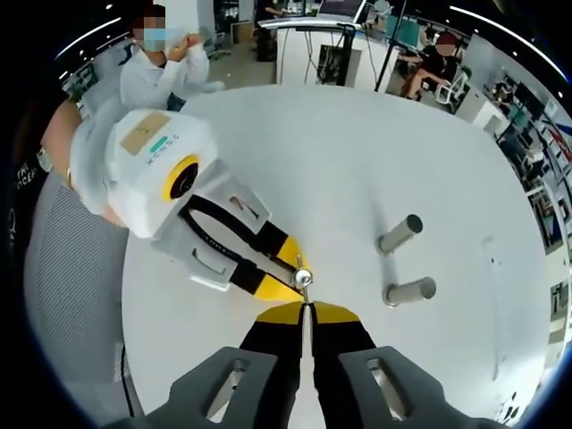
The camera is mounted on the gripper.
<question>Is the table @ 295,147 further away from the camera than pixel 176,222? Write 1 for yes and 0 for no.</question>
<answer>1</answer>
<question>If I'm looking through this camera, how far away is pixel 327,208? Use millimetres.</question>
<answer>221 millimetres</answer>
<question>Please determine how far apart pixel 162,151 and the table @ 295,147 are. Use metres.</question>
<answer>0.225 metres</answer>
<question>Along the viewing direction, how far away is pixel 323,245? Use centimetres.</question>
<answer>20.1 centimetres</answer>
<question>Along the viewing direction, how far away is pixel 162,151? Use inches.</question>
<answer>2.3 inches</answer>
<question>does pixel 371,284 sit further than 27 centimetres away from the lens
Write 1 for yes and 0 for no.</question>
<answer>0</answer>
